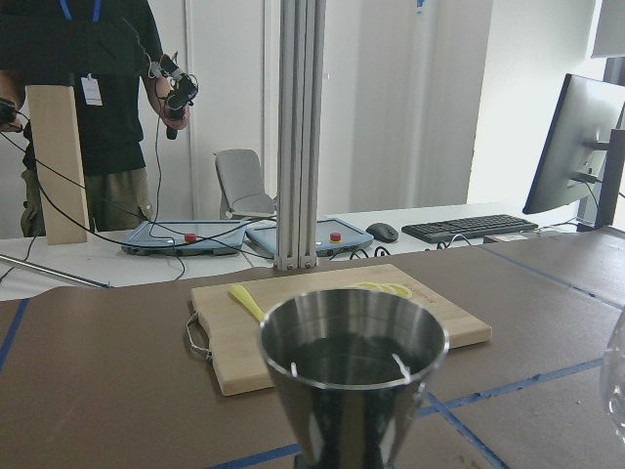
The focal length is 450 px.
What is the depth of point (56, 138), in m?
1.113
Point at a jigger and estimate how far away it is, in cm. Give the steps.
Location: (346, 415)
Edge pixels: (271, 378), (428, 378)
Size in pixels = 428 - 271 = 157 px
Physical size ≈ 6.0 cm
Depth = focal length · physical size / size in pixels = 450 · 6.0 / 157 = 17.2 cm
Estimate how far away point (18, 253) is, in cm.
110.4
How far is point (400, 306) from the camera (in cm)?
20.8
